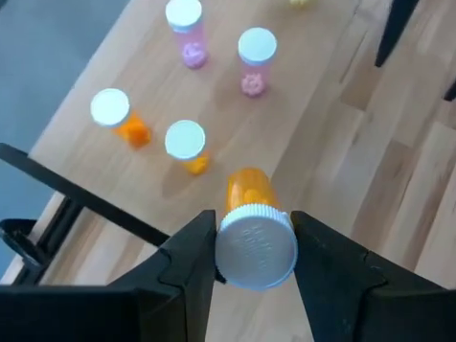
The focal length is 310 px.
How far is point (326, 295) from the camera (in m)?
0.075
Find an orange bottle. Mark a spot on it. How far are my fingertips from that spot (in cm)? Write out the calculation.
Where the fingertips would meet: pixel (258, 226), depth ≈ 11.0 cm
Orange bottle: pixel (252, 245), depth ≈ 9.1 cm
Forward = object depth − fingertip depth = 9.1 − 11.0 = -1.9 cm
Right of the fingertips ≈ -0.4 cm
Down from the fingertips ≈ 0.2 cm
Total distance = √(forward² + right² + down²) = √((-1.9)² + (-0.4)² + 0.2²) = 2.0 cm
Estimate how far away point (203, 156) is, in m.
0.254
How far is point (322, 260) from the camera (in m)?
0.076
